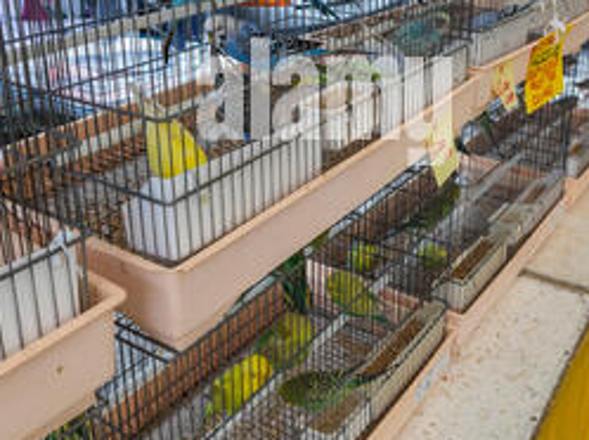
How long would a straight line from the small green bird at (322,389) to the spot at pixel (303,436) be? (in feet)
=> 0.2 feet
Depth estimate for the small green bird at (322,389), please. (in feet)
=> 4.3 feet
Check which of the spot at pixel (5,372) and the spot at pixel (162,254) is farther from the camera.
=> The spot at pixel (162,254)
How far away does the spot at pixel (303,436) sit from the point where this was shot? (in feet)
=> 4.2 feet
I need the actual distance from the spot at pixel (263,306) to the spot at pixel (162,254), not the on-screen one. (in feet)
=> 1.4 feet
